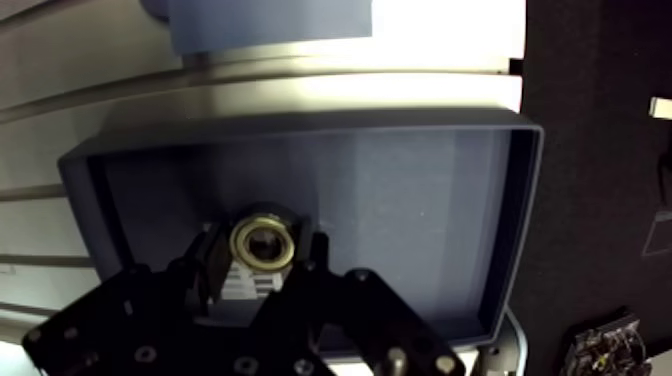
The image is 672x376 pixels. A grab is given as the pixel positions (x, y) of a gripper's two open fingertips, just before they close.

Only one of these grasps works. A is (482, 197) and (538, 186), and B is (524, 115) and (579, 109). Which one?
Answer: A

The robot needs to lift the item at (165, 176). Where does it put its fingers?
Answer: [[286, 90], [291, 148]]

